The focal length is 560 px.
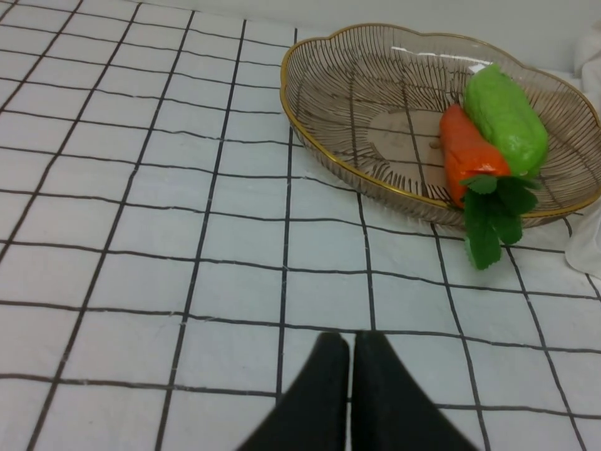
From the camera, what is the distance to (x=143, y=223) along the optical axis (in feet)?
1.038

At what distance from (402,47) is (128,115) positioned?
23.8 centimetres

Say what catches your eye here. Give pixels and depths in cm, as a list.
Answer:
- plate (339, 94): 44.9 cm

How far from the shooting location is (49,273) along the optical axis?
0.282 metres

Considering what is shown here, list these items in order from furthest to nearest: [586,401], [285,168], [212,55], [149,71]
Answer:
[212,55] > [149,71] > [285,168] > [586,401]

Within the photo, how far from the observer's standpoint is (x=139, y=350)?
25.7 cm

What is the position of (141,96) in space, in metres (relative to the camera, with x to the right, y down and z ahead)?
(-0.112, -0.091, 0.412)

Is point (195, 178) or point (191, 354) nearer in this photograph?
point (191, 354)

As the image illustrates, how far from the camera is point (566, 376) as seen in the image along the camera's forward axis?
282 millimetres

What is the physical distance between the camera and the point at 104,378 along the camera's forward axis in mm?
244

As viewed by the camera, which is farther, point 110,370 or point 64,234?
point 64,234

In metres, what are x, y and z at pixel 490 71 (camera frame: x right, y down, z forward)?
(0.150, -0.122, 0.440)

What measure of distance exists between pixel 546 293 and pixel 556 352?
0.144 ft

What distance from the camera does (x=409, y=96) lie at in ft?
1.536

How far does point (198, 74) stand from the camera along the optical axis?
17.65 inches

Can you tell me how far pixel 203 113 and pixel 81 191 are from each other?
4.48 inches

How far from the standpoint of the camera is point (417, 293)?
0.309 m
